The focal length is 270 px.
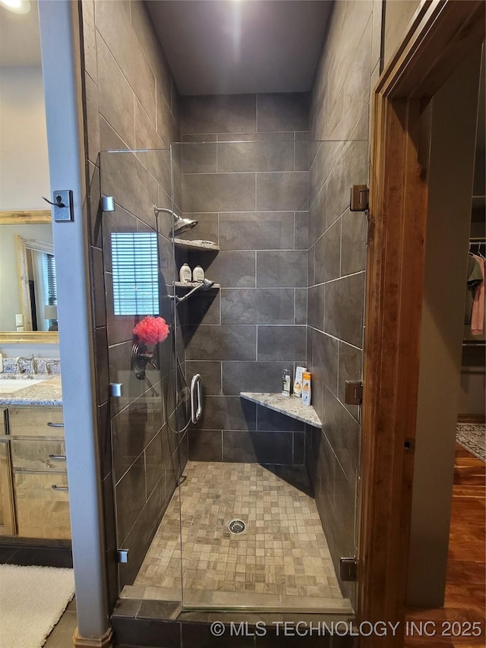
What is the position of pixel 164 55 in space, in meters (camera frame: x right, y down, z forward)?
(-0.54, -1.86, 1.90)

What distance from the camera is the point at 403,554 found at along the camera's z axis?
41.1 inches

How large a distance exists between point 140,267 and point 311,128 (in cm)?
179

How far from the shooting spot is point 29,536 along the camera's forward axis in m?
1.65

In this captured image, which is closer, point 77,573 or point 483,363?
point 77,573

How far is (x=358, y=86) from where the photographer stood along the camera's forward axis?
1.14m

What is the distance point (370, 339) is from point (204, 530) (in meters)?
1.59

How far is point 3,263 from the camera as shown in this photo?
1.94 metres

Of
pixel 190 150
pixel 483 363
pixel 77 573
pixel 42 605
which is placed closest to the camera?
pixel 77 573

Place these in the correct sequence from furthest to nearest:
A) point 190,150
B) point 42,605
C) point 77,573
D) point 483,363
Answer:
point 483,363 > point 190,150 > point 42,605 > point 77,573

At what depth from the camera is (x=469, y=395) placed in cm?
347

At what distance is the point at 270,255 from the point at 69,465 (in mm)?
1914

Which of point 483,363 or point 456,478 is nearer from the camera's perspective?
point 456,478

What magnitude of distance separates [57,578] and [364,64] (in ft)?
9.48

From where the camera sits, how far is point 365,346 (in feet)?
3.40

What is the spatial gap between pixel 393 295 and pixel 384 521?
2.78 ft

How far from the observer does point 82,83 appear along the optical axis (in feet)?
3.35

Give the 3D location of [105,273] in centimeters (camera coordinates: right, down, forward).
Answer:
(-60, -22, 120)

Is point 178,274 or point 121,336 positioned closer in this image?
point 121,336

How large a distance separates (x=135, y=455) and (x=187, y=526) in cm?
71

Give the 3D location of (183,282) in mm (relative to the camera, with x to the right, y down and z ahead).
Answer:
(-456, -319, 2096)

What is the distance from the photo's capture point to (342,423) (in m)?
1.33

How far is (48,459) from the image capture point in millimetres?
1617
